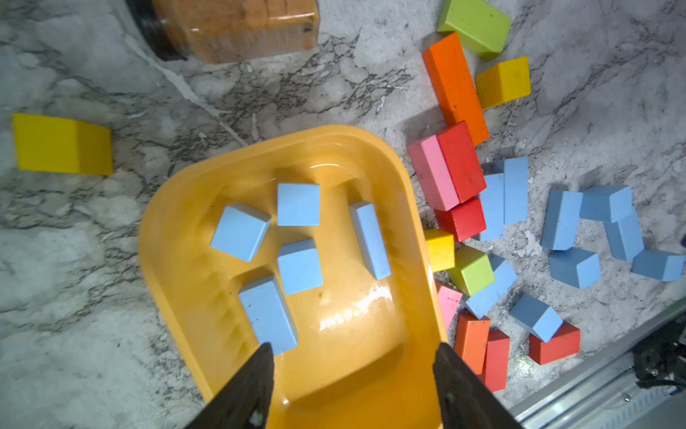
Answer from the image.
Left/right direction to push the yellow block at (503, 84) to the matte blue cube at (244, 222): left.
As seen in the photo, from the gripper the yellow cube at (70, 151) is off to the left.
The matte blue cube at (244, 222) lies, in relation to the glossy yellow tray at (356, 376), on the left side of it in the image.
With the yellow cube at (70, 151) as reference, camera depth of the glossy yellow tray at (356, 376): farther.
